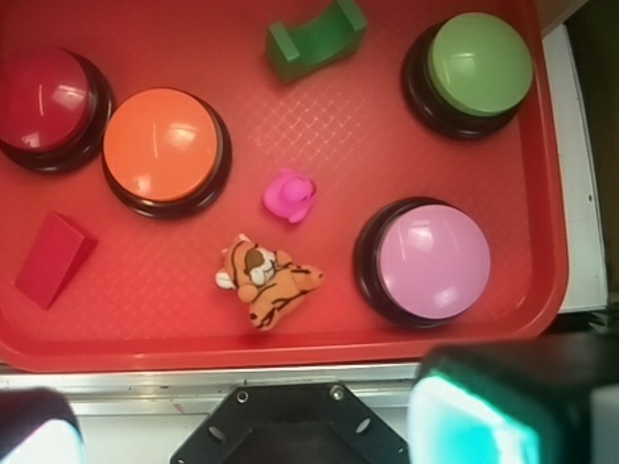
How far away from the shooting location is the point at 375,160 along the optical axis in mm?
318

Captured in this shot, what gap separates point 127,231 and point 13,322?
0.100 m

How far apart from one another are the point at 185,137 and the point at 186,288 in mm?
99

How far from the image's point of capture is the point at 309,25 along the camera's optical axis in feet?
1.020

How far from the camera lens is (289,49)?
290mm

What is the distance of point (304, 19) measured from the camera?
32.5 centimetres

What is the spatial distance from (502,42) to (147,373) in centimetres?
32.4

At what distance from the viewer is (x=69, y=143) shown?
10.64 inches

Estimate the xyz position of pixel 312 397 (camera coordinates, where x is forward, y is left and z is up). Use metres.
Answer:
(0.268, -0.003, -0.103)

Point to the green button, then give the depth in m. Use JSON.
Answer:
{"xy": [475, 66], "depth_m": 0.300}

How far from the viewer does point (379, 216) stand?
0.300 m

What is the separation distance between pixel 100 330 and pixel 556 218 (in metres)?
0.325

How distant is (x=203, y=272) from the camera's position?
0.290 m

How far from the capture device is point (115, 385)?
10.57 inches

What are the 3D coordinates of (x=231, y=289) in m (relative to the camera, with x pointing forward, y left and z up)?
(0.291, 0.052, -0.039)

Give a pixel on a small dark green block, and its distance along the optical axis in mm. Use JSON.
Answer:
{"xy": [316, 38], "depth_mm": 310}
